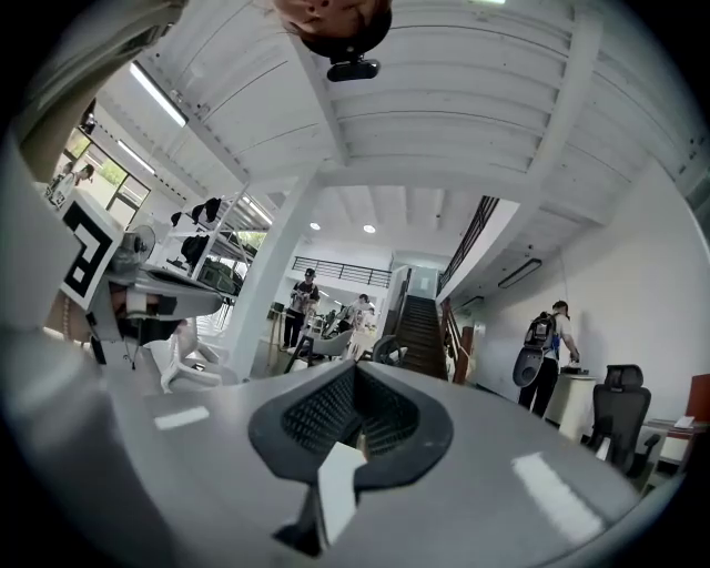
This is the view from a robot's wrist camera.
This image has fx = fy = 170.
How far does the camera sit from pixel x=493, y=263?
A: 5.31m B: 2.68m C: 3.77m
B
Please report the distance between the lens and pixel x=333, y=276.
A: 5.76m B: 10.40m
A
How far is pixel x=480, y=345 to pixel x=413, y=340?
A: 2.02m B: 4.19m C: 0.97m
A
